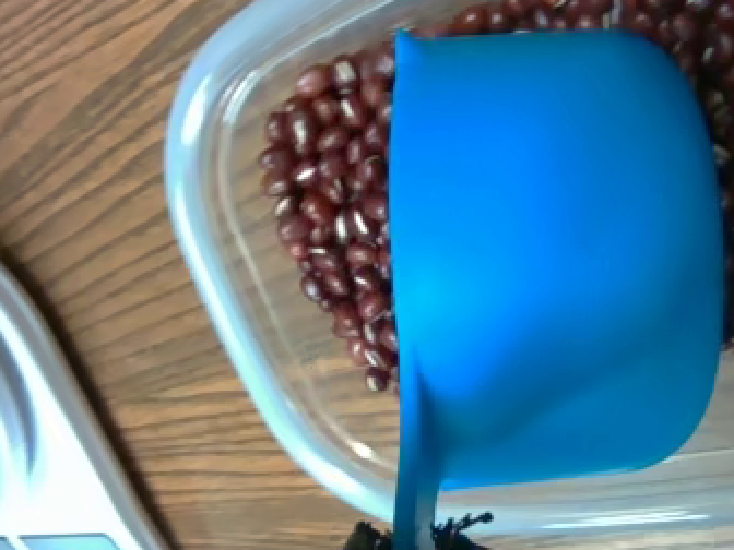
Query: How far does the camera sit from pixel <328, 219> in cm?
Result: Roughly 16.1 cm from the viewpoint.
Query: Which object, pixel <46, 136> or pixel <258, 18>, has more distance to the camera?
Result: The more distant is pixel <46, 136>.
Query: Between pixel <728, 450> and pixel <60, 193>, which is further from where the shot was taken?
Result: Pixel <60, 193>, by depth.
